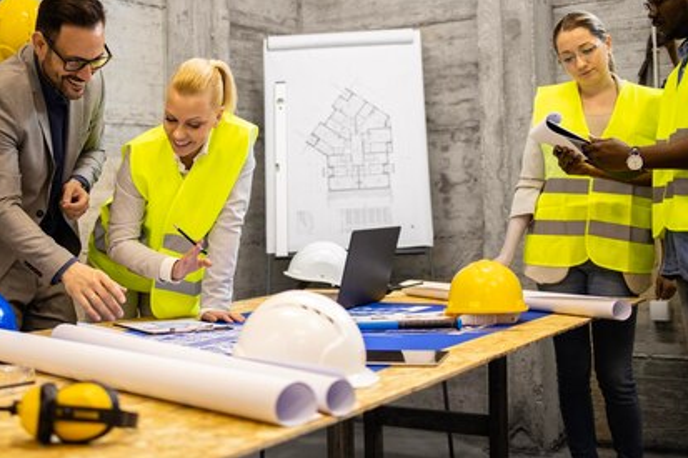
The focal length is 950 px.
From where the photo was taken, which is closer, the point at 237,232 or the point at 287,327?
the point at 287,327

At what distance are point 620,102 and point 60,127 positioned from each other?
2011 mm

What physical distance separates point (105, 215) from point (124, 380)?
1462mm

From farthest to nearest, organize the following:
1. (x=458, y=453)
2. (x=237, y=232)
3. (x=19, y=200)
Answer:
(x=458, y=453) → (x=237, y=232) → (x=19, y=200)

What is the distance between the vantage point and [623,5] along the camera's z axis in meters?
4.93

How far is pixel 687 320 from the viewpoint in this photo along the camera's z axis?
10.8ft

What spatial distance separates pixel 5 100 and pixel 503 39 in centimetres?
298

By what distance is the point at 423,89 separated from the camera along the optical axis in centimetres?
533

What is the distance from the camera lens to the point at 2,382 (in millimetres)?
2001

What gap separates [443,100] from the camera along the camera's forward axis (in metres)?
5.41

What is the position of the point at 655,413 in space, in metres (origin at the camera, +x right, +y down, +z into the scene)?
(1.54, 0.91, 4.87)

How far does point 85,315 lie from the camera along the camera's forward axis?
277cm

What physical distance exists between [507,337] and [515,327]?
21 cm

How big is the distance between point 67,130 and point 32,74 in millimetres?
240

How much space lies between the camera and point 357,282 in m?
3.32

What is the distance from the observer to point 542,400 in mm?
4932

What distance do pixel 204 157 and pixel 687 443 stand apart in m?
2.99

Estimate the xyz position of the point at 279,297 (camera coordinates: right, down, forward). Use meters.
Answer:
(-0.15, 0.15, 2.16)

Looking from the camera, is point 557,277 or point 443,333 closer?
point 443,333

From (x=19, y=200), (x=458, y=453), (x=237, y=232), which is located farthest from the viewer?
(x=458, y=453)

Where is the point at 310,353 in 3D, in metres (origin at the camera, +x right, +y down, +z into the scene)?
(-0.07, 0.26, 2.02)

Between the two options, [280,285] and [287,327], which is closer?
[287,327]

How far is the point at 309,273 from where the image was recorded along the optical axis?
4.59m
